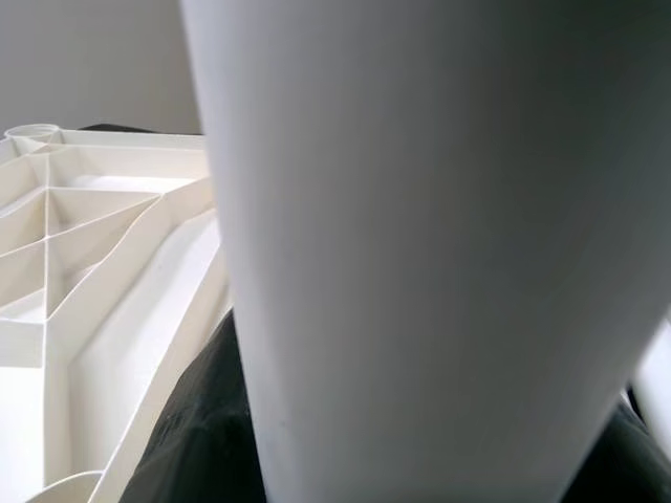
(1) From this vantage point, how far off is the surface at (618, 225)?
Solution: 2 inches
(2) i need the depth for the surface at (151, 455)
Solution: 2 inches
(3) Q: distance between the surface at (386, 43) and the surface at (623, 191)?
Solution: 1 inch
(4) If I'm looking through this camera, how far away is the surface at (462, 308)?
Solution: 2 inches
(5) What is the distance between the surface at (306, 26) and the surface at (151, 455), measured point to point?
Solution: 2 inches
